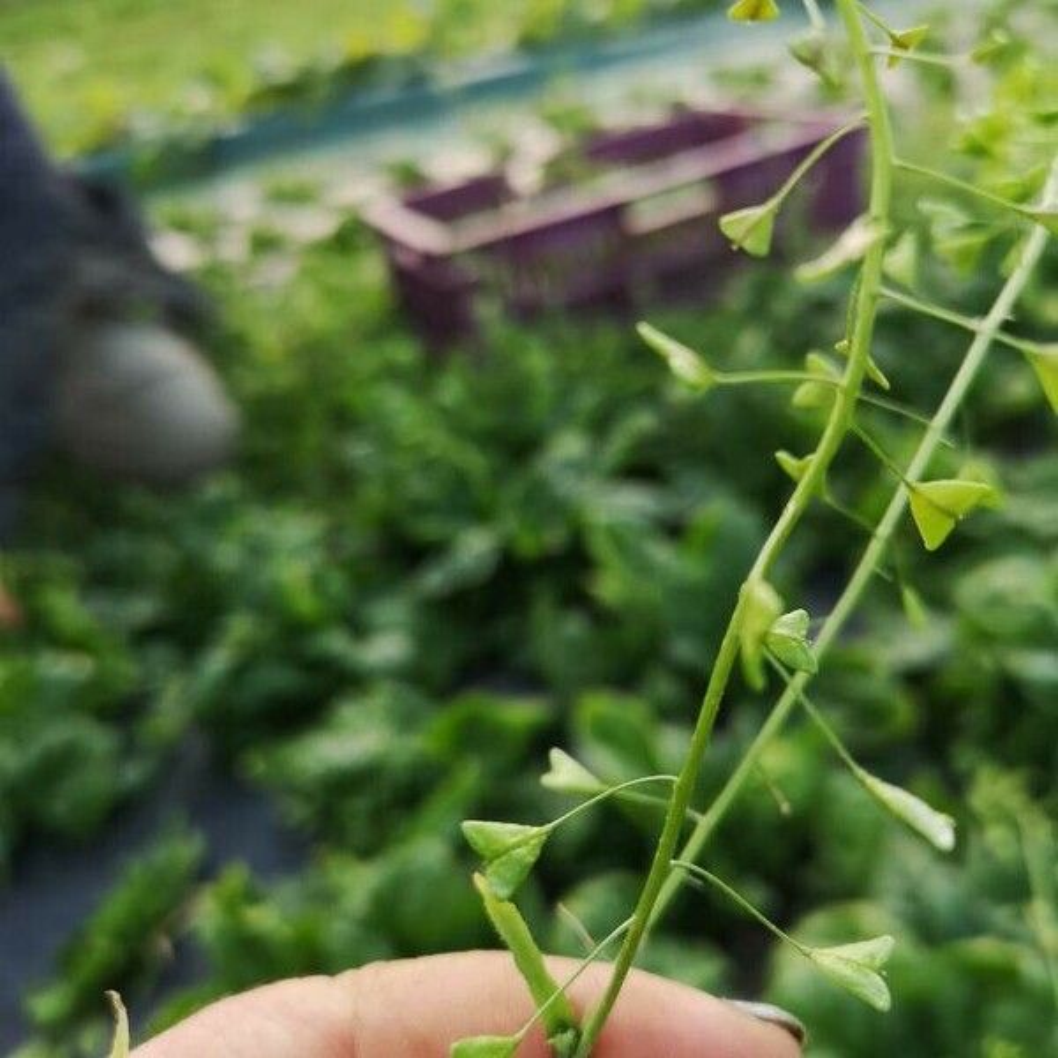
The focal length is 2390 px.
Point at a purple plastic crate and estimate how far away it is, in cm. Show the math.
Position in the image: (607, 219)
Edge pixels: (395, 279), (861, 149)
Span in the image = √((861 - 395)² + (279 - 149)²) = 484 px
Physical span ≈ 52.0 cm
Depth = focal length · physical span / span in the image = 2390 · 52.0 / 484 = 256.8 cm
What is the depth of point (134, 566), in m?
2.26
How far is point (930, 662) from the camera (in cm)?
183.2
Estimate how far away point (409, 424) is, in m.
2.22
